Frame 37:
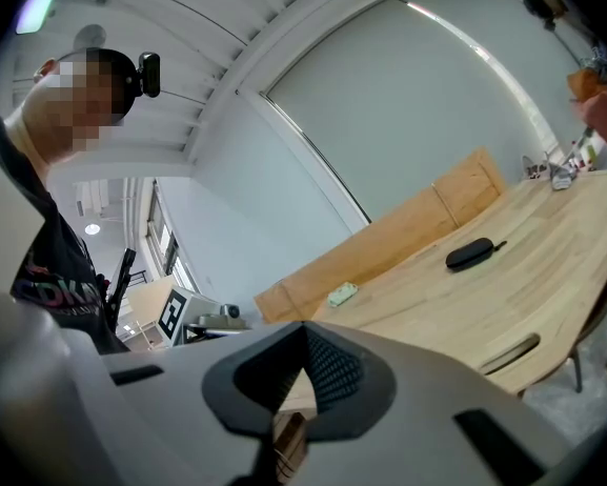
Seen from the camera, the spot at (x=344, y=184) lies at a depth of 1.1 metres.
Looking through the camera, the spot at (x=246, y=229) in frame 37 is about 1.4 metres away.
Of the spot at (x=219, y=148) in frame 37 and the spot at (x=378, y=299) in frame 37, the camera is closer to the spot at (x=378, y=299) in frame 37.
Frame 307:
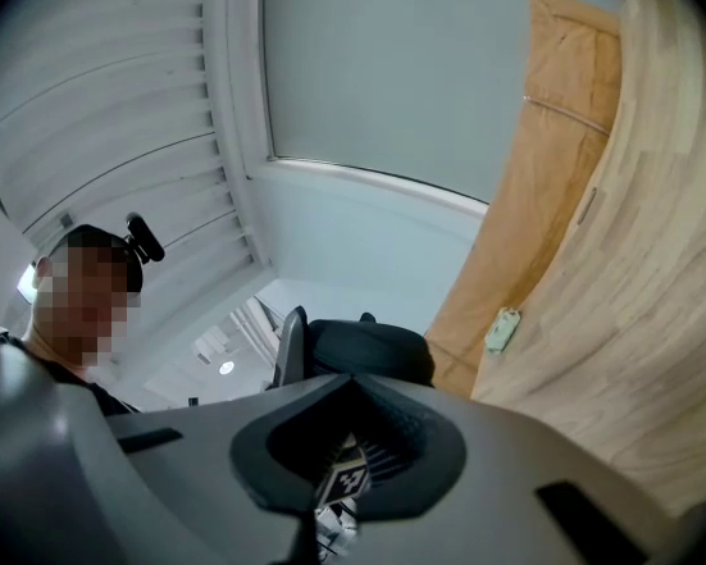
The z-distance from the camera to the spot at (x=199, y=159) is 1.1 metres.
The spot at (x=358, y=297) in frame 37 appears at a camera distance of 0.7 metres.
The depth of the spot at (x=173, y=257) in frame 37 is 3.1 metres.
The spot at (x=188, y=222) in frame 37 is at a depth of 1.9 metres.
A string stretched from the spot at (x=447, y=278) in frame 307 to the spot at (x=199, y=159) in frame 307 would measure 2.0 metres.
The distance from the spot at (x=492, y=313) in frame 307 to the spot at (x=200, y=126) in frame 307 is 2.3 metres.
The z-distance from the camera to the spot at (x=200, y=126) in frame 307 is 1.0 metres.
